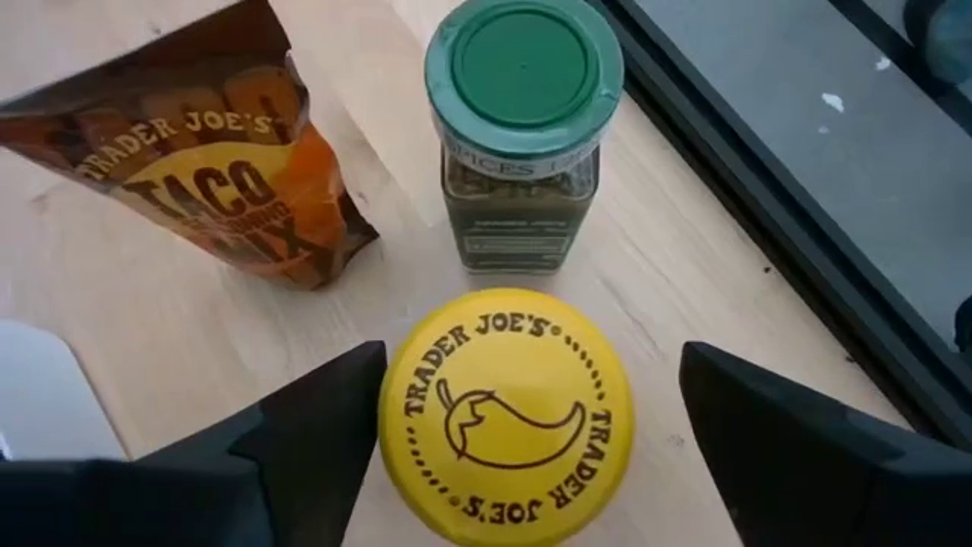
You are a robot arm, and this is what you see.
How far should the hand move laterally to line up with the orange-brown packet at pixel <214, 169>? 0.08 meters to the left
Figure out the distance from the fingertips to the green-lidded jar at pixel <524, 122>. 0.05 meters
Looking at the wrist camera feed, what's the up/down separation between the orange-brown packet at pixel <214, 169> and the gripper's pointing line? 0.04 meters up
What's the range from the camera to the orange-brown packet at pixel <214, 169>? 0.13 meters
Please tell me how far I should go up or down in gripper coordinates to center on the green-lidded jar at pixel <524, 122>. 0.05 meters up
